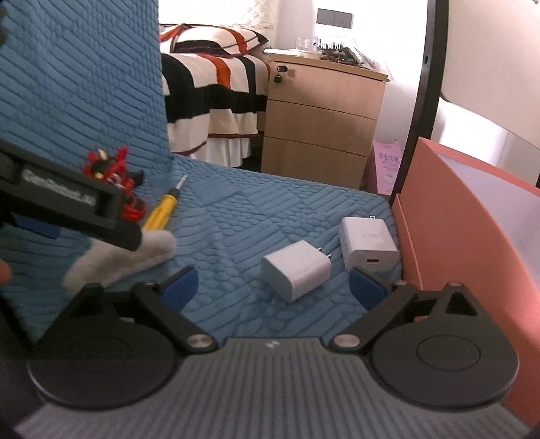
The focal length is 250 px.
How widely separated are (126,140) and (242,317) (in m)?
0.288

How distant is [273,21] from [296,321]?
4.103 feet

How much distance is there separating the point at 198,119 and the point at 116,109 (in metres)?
0.285

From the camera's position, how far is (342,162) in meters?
0.913

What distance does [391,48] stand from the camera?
94.5cm

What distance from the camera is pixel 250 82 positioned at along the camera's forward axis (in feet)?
2.649

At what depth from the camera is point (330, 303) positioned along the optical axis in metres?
0.198

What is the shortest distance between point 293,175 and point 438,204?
81.9cm

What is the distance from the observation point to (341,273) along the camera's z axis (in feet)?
0.746

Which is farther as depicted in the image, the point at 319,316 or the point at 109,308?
the point at 319,316

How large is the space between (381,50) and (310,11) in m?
0.399

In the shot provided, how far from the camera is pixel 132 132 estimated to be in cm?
30.9

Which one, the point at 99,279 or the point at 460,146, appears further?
the point at 460,146

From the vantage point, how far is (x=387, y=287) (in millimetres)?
93

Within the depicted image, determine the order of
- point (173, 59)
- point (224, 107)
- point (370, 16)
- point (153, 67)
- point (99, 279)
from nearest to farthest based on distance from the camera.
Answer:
point (99, 279) < point (153, 67) < point (173, 59) < point (224, 107) < point (370, 16)

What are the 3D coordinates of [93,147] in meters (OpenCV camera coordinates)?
(-0.231, -0.080, 0.248)

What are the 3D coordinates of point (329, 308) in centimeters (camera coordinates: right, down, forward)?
(4.5, 8.2, 19.4)

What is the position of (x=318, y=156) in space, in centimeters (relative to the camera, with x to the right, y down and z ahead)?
(16.5, -20.6, 92.4)

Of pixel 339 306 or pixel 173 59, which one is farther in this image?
pixel 173 59

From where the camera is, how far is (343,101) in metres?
0.784

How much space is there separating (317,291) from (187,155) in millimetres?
446

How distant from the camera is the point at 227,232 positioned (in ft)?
0.874

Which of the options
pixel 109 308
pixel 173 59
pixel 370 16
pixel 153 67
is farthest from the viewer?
pixel 370 16
